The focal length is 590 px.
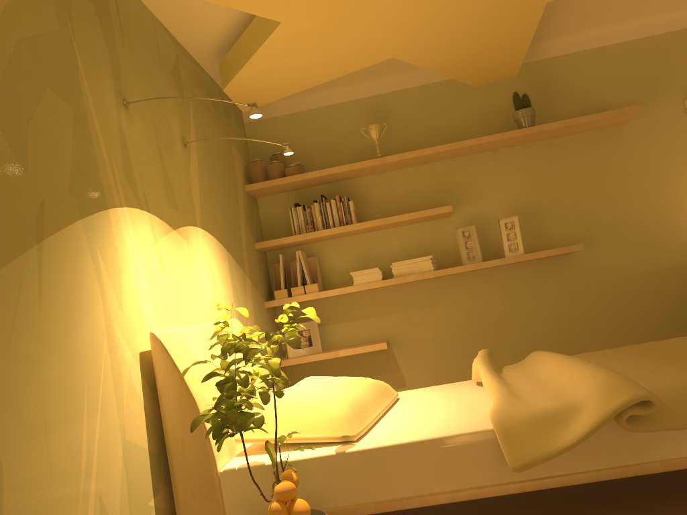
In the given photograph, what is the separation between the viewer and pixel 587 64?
4.11 metres

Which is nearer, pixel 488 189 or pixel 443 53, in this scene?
pixel 443 53

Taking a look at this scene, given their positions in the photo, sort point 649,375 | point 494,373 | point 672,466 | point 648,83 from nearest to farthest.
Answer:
point 672,466
point 649,375
point 494,373
point 648,83

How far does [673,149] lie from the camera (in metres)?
4.01

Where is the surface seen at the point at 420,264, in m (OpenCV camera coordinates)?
(0.50, 0.05, 3.90)

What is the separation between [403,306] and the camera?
4153 mm

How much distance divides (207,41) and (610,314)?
3069 millimetres

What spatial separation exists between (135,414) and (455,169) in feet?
9.48

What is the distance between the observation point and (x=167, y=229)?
2535 mm

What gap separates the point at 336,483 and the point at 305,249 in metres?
2.43

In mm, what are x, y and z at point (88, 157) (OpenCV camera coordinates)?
(-846, -330, 1973)

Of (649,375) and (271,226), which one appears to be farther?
(271,226)

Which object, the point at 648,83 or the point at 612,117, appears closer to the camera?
the point at 612,117

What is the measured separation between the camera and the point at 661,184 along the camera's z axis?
4011 mm

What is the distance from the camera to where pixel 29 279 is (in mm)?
1548

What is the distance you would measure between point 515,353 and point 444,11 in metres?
2.30

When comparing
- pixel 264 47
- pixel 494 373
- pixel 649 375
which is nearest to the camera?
pixel 649 375

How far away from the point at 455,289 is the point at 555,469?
7.45ft

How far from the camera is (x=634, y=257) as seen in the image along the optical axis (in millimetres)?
4001

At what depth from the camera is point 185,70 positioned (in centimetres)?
320

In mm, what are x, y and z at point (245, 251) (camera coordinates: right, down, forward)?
(-613, -40, 3737)

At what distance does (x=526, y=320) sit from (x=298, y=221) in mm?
1700

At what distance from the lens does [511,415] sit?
1.91 metres
